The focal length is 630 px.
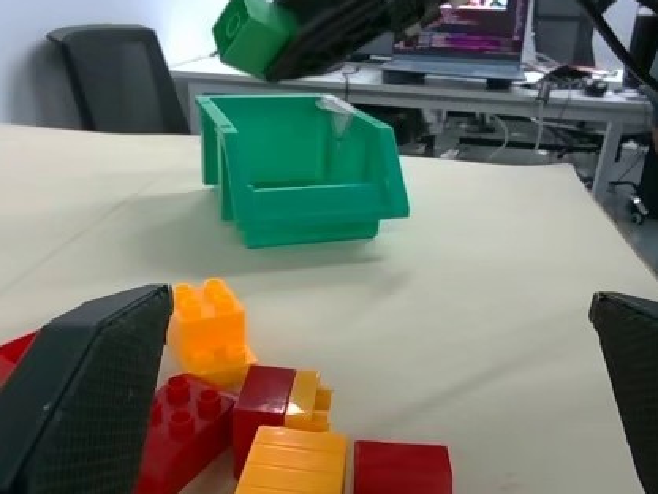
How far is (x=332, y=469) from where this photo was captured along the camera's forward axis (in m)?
0.201

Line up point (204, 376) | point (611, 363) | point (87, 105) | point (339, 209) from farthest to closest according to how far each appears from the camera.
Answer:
1. point (87, 105)
2. point (339, 209)
3. point (204, 376)
4. point (611, 363)

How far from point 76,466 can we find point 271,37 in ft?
0.888

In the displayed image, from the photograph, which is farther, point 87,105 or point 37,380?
point 87,105

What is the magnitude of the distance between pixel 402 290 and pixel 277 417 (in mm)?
188

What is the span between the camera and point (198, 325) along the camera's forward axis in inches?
11.27

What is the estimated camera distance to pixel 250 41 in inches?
11.99

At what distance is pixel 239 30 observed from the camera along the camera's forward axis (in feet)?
0.985

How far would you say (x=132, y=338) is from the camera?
8.3 cm

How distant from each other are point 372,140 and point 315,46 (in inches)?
6.35

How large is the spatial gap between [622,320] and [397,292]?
1.027ft

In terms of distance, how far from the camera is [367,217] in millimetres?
448

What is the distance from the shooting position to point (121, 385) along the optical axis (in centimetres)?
7.8

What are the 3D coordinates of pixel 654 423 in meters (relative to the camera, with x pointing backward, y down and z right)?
(-0.081, 0.024, 0.044)

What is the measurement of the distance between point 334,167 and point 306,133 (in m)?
0.044

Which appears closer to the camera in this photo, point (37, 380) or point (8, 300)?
point (37, 380)

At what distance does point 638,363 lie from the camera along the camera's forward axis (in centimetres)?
8.7

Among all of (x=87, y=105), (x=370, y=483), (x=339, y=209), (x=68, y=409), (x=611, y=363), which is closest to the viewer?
(x=68, y=409)

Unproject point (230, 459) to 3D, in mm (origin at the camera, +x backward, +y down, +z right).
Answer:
(-247, 86, -40)

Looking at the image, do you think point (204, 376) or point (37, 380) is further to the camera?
point (204, 376)

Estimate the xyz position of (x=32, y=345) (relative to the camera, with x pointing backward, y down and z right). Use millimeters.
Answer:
(-73, 12, -35)

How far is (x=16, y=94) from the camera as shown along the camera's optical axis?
0.937 meters
